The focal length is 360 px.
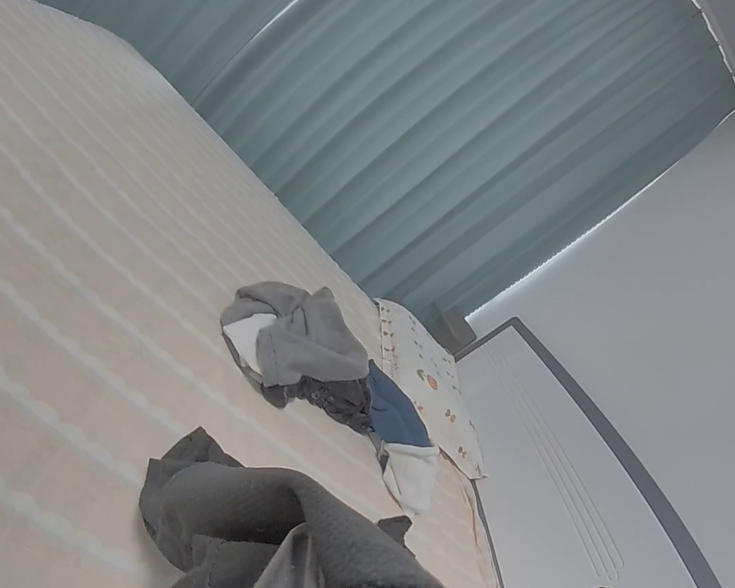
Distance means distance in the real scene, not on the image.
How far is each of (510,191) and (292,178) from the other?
104.1cm

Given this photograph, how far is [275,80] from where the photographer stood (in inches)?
58.35

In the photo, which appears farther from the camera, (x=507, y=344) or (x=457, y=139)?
(x=457, y=139)

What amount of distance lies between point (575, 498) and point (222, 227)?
3.471 feet

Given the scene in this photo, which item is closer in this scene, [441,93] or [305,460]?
[305,460]

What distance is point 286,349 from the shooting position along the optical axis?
1.571 ft

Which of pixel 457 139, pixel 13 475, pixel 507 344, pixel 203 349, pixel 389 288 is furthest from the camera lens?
pixel 389 288

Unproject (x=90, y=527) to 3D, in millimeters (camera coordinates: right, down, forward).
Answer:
(-210, 172, 184)

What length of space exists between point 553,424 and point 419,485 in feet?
1.937

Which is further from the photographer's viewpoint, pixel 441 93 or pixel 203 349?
pixel 441 93

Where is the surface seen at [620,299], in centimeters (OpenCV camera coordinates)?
(95.1, -0.4, 119.9)

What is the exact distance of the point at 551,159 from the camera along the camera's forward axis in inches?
63.71

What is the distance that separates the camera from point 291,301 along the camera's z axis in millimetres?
601

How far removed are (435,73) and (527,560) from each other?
1801mm

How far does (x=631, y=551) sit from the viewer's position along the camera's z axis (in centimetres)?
53.2

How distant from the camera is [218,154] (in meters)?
1.107

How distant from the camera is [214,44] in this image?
1400 mm

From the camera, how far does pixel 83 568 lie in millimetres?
158

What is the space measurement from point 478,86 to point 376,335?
4.029 feet

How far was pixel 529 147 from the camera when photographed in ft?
5.248

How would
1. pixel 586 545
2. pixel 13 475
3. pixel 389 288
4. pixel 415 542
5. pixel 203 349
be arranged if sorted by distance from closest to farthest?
pixel 13 475 → pixel 203 349 → pixel 415 542 → pixel 586 545 → pixel 389 288

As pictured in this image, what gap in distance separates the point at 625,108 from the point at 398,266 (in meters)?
1.441

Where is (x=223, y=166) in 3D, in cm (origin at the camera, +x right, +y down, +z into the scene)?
(-44.2, -41.1, 104.9)
